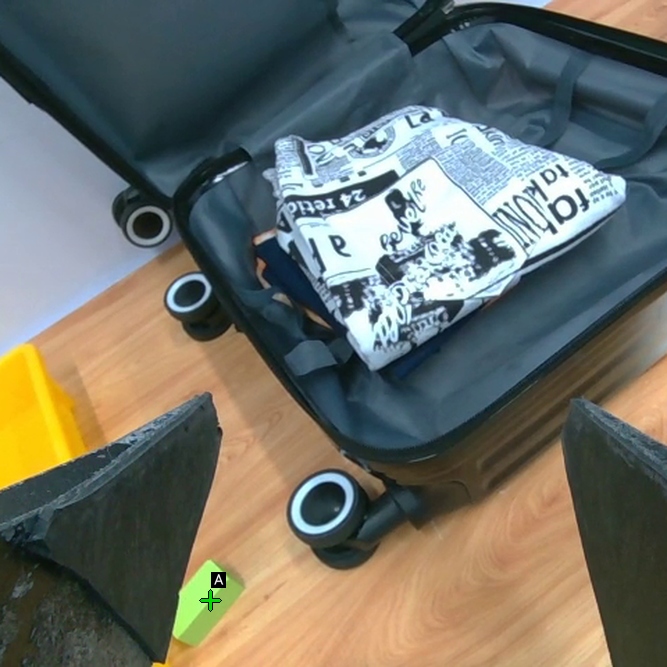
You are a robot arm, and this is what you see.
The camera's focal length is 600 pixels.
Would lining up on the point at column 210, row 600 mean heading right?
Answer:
no
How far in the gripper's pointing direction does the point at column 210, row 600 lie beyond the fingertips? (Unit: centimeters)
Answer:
approximately 3.8 cm
